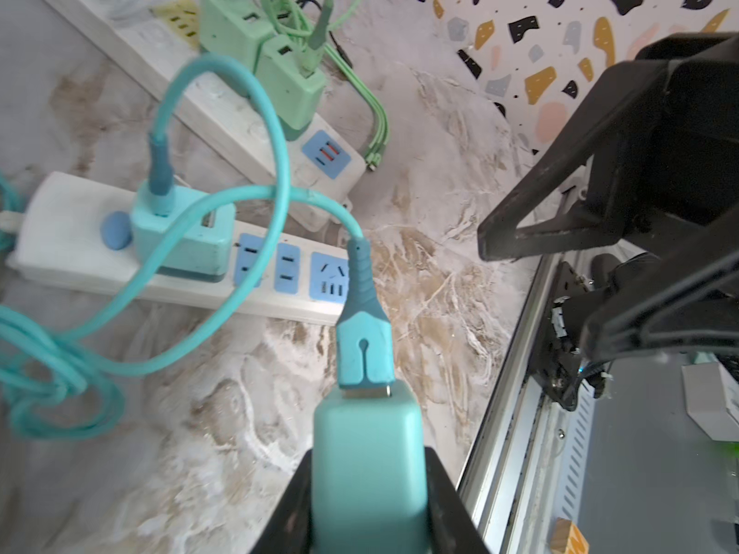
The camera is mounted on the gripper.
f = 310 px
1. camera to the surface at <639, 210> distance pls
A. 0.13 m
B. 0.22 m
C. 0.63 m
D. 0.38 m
A. 0.13 m
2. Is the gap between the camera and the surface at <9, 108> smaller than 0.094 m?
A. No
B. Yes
A. No
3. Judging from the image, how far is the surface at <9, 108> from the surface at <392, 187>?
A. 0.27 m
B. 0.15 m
A. 0.27 m
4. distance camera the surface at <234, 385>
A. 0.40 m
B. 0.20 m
B. 0.20 m
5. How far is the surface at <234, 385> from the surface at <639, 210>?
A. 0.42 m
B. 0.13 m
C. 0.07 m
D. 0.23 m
D. 0.23 m
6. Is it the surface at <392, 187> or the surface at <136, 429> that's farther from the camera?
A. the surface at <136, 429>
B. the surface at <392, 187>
B. the surface at <392, 187>
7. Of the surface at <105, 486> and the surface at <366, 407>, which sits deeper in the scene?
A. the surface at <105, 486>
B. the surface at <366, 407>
A. the surface at <105, 486>
